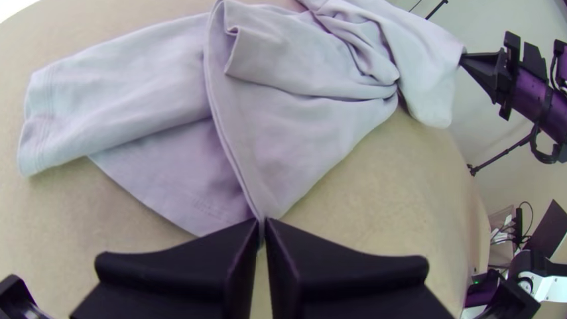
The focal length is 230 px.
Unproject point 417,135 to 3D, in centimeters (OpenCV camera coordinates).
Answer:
(18.8, -3.3, 28.0)

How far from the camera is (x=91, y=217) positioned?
0.08 m

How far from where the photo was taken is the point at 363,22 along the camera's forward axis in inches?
8.63

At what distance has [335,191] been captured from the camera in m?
0.16

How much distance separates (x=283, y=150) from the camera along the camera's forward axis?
144 mm

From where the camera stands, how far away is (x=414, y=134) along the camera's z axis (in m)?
0.28

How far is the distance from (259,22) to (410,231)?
22.7 centimetres

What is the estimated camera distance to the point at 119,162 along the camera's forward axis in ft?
0.32

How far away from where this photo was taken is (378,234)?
0.548 feet

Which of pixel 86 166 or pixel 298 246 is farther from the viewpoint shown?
pixel 86 166

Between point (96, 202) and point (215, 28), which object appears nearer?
point (96, 202)

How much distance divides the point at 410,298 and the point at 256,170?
0.10 m

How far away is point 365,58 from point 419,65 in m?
0.09

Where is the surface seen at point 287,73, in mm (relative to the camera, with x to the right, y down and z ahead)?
(4, -64, 163)

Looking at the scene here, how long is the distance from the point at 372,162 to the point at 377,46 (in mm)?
138

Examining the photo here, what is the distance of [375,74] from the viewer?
218 mm

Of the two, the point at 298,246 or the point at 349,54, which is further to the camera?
the point at 349,54

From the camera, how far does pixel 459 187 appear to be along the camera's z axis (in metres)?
0.31

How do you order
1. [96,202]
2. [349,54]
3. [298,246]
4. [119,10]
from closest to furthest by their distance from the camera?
1. [298,246]
2. [96,202]
3. [119,10]
4. [349,54]

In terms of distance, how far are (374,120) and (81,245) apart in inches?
9.60

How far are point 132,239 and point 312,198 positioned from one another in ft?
0.36

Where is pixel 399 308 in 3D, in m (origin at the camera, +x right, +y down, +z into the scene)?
(0.024, 0.029, 0.034)

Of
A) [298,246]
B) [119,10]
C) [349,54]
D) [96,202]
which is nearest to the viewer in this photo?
[298,246]
